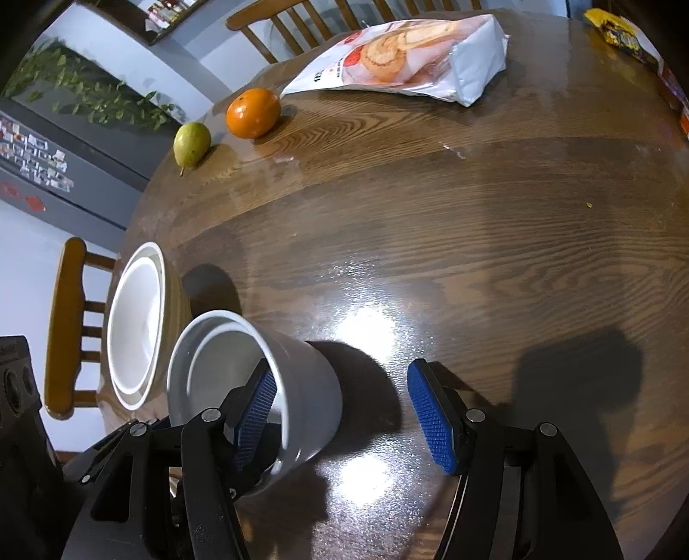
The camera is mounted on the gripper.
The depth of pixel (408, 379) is 11.7 cm.
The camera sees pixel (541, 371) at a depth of 9.6 cm.
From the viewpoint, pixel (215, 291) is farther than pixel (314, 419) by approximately 10.3 cm.
